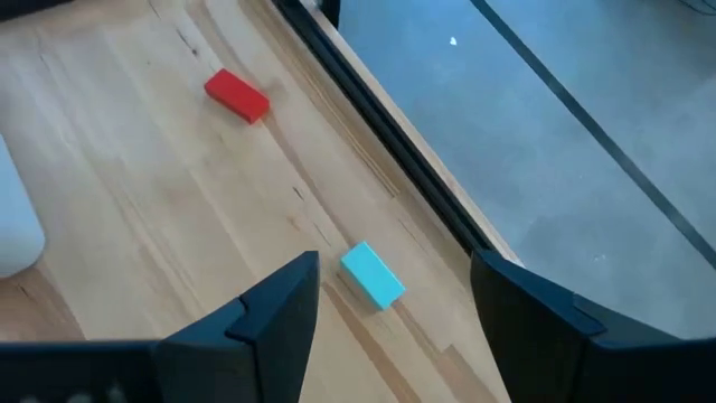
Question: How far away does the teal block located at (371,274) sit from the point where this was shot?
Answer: Roughly 33.5 centimeters

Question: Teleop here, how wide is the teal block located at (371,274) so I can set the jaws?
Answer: Roughly 3.1 centimeters

